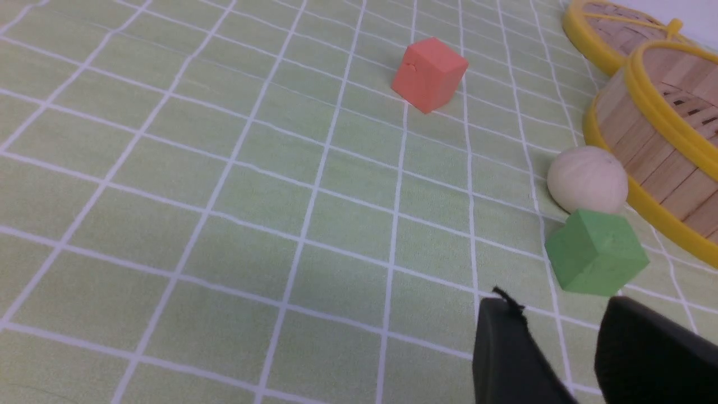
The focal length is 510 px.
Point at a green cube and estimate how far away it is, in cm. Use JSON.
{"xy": [597, 254], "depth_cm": 26.8}
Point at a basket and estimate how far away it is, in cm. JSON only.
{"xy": [652, 115], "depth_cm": 35.3}
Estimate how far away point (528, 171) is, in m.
0.359
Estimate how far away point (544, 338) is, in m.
0.261
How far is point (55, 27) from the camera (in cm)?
30.1
